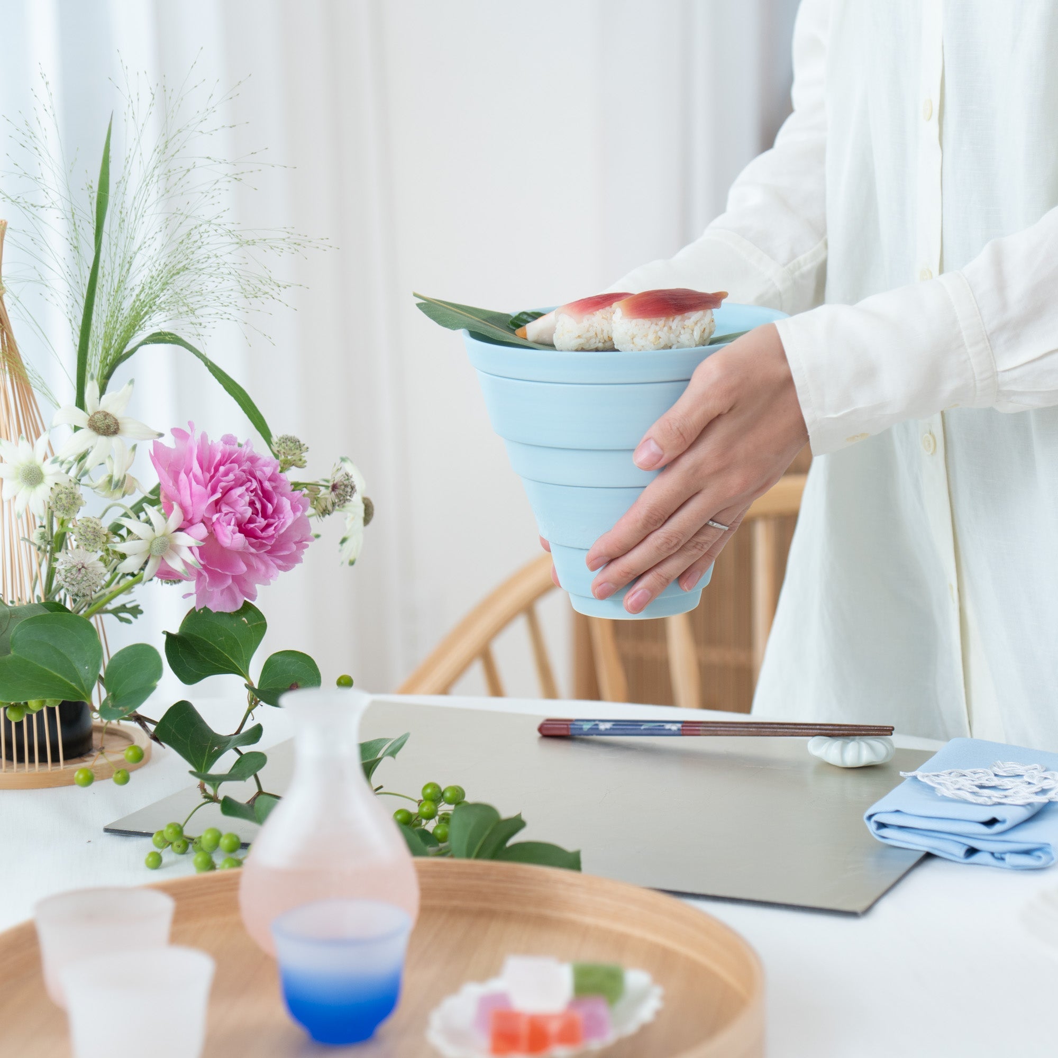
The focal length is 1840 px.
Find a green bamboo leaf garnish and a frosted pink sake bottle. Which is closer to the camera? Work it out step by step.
Green bamboo leaf garnish: at (501, 321), depth ≈ 122.6 cm
Frosted pink sake bottle: at (326, 823), depth ≈ 81.9 cm
Depths: 81.9 < 122.6
Closer to the camera: frosted pink sake bottle
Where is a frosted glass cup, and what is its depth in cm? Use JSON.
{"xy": [341, 966], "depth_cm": 80.4}
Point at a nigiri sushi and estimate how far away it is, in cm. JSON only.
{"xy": [664, 319], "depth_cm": 111.7}
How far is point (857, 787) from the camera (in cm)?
117.5
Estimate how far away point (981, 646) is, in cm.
142.3
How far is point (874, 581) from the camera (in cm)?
151.9
